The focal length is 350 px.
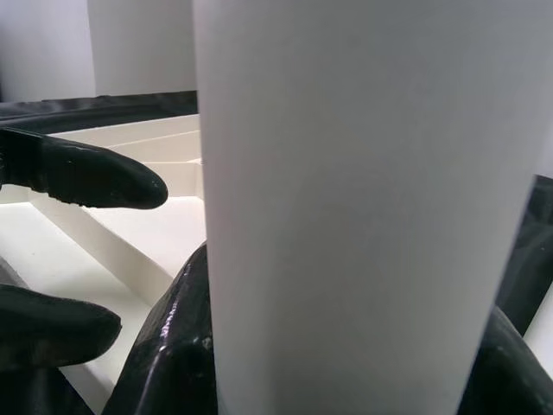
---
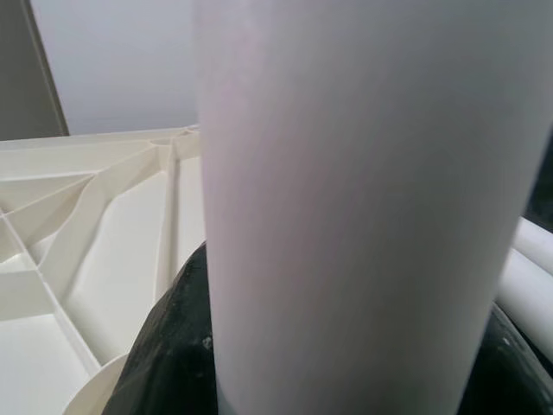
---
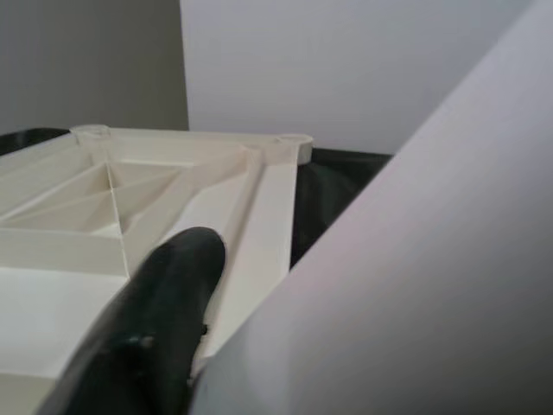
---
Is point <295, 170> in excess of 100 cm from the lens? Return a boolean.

False

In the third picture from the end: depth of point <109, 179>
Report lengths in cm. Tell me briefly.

Approximately 15.3 cm.

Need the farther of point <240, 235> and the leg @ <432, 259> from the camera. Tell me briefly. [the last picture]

Point <240, 235>, by depth.

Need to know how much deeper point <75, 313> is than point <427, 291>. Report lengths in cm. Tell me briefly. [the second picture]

The gap is 13.8 cm.

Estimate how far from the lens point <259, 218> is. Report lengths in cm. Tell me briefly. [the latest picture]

It's about 31.3 cm away.

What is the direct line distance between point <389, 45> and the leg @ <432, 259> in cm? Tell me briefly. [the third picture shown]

Straight line: 51.6 cm.

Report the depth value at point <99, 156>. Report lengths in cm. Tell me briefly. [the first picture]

The camera is 15.1 cm from point <99, 156>.

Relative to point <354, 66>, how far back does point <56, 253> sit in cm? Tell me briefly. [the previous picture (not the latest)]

21.6 cm.

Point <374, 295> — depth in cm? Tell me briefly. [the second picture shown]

5.1 cm, roughly.

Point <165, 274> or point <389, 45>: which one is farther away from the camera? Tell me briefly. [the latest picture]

That's point <389, 45>.

